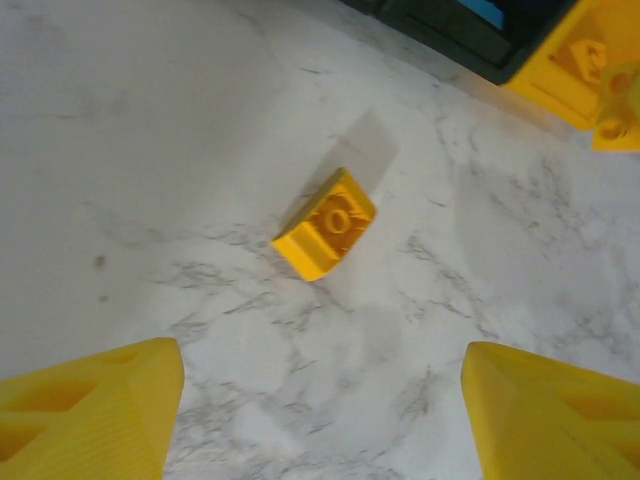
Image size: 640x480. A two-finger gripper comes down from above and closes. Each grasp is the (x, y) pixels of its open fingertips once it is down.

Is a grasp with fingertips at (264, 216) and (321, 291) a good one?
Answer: Yes

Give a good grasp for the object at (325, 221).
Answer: [[290, 191], [349, 258]]

